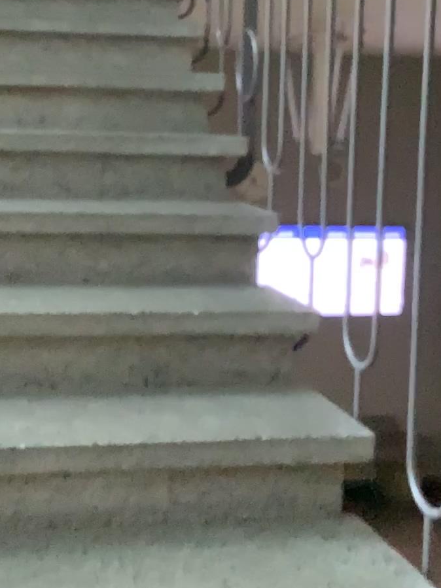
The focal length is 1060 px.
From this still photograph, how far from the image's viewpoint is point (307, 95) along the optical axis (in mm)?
2174

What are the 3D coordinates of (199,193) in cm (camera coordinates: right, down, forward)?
(-5, -24, 252)

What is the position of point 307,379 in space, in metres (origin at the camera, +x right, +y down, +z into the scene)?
(0.16, 0.16, 2.04)

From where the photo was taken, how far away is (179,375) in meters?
2.02

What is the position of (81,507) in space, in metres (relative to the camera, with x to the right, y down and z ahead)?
(-0.23, 0.34, 1.72)

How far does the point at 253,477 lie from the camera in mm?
1794

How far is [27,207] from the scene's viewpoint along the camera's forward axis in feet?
7.73

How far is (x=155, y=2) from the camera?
3357 millimetres

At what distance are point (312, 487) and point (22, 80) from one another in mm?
1532

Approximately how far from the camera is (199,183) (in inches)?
101

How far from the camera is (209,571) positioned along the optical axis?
1.63 meters

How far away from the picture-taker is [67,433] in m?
1.80

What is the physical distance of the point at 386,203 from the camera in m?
1.80
